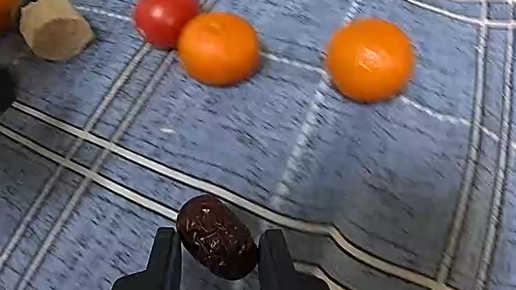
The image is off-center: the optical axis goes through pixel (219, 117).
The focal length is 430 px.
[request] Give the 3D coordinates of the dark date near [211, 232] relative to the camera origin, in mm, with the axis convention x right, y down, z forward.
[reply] (-1, 28, 116)
